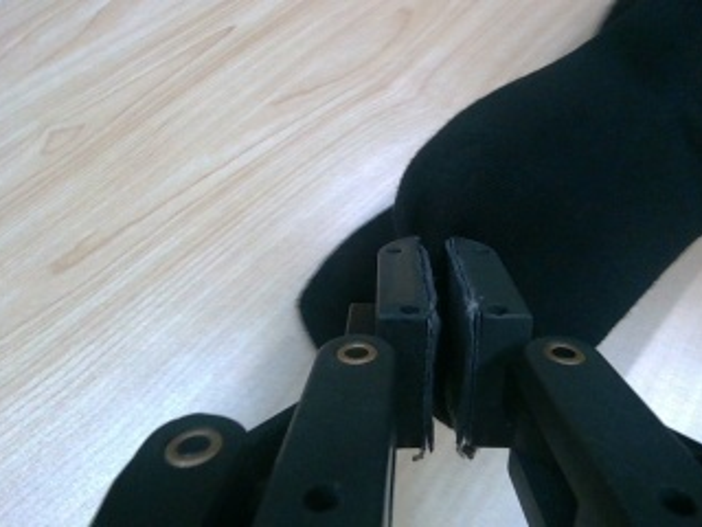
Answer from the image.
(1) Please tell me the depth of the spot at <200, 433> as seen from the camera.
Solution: Depth: 6.2 centimeters.
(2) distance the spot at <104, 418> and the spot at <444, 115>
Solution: I'd say 18.5 centimeters.
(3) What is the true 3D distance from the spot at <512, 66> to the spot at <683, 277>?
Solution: Estimated: 13.0 centimeters.
